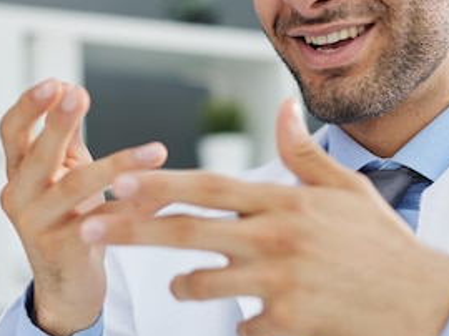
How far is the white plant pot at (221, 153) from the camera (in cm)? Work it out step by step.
Endpoints: (196, 153), (253, 153)
Real span ≈ 15.3 cm
Span in the image = 253 - 196 = 57 px
Focal length ≈ 1320 px
Distance from the camera = focal length · real span / span in the image = 1320 · 15.3 / 57 = 354.3 cm
